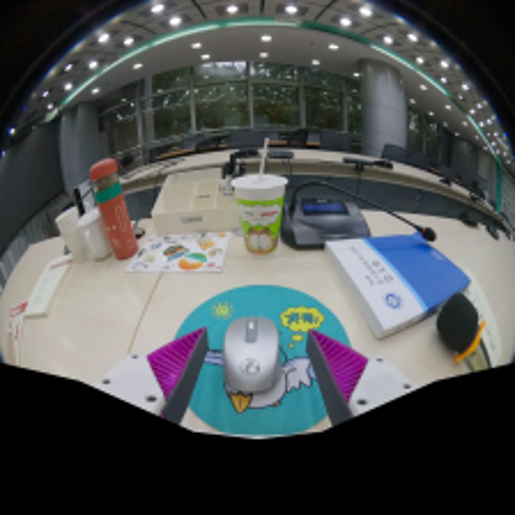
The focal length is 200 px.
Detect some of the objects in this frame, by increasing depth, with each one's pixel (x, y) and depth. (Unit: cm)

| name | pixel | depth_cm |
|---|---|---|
| round teal mouse pad | [295, 405] | 15.8 |
| silver computer mouse | [251, 357] | 17.8 |
| blue and white book | [396, 283] | 25.6 |
| red bottle | [104, 180] | 28.2 |
| green paper cup | [258, 198] | 29.6 |
| white mug | [95, 237] | 33.8 |
| sticker sheet | [198, 251] | 39.4 |
| beige storage box | [187, 201] | 46.4 |

